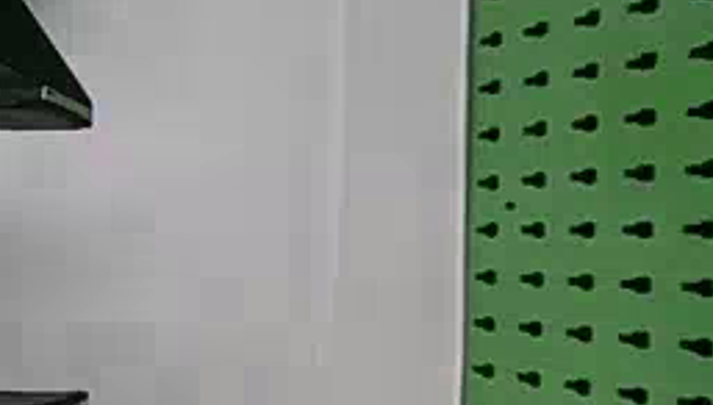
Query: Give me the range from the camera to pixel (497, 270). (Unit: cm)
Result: 62.3 centimeters
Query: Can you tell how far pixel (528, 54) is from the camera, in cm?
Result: 62.1 centimeters
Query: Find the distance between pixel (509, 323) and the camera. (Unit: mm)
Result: 608 millimeters
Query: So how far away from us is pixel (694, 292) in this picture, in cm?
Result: 50.4 centimeters
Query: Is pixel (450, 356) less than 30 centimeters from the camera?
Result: no
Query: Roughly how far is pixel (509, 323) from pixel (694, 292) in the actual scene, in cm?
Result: 17.4 centimeters
